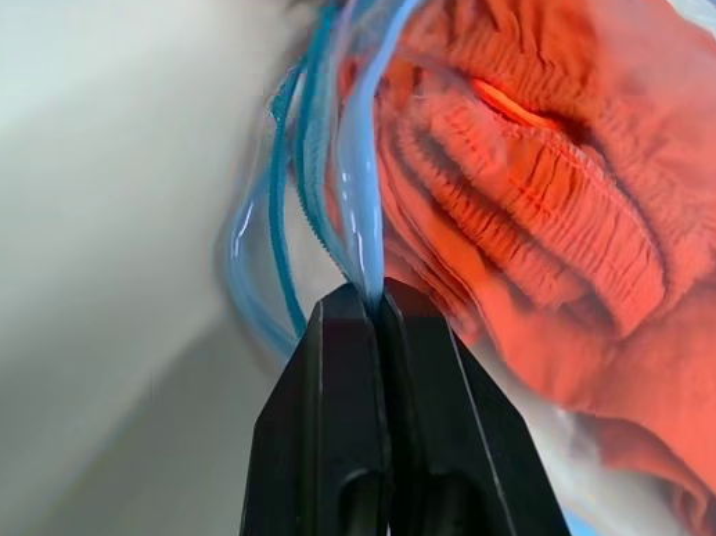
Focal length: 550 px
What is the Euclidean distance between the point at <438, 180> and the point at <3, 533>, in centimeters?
around 11.4 cm

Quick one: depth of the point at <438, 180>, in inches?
around 5.2 in

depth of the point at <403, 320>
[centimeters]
around 7.5 cm

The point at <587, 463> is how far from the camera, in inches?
around 5.7 in

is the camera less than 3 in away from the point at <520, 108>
no

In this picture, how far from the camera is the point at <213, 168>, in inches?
around 5.5 in

